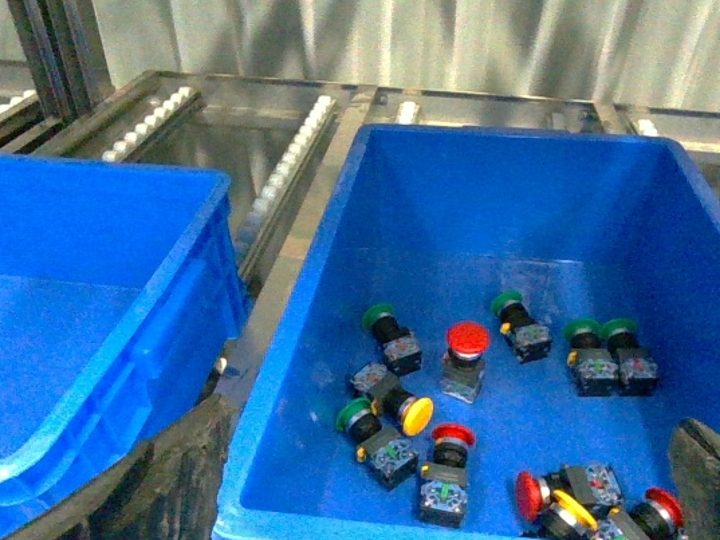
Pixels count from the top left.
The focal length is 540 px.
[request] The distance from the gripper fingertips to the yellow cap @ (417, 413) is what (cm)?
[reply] around 37.7 centimeters
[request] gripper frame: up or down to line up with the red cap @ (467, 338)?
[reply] down
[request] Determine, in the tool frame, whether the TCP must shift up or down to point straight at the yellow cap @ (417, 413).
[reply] down
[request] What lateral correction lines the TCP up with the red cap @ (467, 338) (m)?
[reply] right: 0.057 meters
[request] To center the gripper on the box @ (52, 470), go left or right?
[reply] left
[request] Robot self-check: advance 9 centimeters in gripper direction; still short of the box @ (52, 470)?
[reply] yes
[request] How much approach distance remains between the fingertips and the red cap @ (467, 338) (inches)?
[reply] around 14.0 inches
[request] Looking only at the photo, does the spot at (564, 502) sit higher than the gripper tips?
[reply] no
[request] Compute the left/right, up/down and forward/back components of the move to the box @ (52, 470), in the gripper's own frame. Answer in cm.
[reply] left: 20.1 centimeters, down: 15.8 centimeters, forward: 13.1 centimeters
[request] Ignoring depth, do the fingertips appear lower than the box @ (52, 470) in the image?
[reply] no
